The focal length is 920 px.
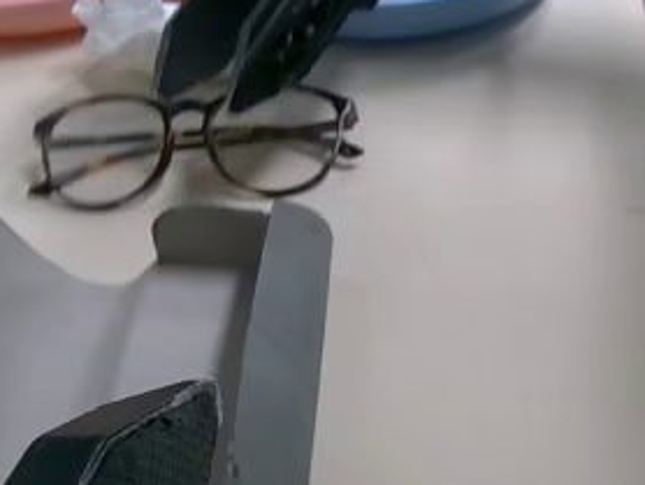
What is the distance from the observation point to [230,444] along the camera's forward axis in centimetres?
21.8

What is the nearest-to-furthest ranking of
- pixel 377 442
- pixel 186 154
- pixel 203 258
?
pixel 377 442 → pixel 203 258 → pixel 186 154

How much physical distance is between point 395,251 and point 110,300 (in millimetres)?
98

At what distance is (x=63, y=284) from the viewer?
32.1 centimetres

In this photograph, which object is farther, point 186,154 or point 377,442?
point 186,154

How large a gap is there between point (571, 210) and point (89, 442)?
0.905ft

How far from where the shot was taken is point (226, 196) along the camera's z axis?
1.191 feet

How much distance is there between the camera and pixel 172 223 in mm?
307

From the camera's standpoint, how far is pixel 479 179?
0.350 metres

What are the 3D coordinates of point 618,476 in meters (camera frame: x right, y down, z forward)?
(0.078, 0.062, 0.231)

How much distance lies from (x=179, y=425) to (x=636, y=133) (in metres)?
0.315

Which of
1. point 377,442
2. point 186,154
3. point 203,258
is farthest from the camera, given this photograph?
point 186,154

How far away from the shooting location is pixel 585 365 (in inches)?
10.47

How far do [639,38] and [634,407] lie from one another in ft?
0.783

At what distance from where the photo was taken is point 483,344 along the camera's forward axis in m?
0.278

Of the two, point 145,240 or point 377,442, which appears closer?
point 377,442

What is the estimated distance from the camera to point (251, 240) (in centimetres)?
30.3

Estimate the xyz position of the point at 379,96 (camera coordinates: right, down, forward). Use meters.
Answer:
(0.026, -0.064, 0.411)

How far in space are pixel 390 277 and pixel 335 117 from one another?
115 millimetres

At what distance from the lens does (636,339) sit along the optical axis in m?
0.272

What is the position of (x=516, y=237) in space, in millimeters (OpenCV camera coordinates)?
(68, -2, 320)

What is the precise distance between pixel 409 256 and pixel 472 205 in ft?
0.121
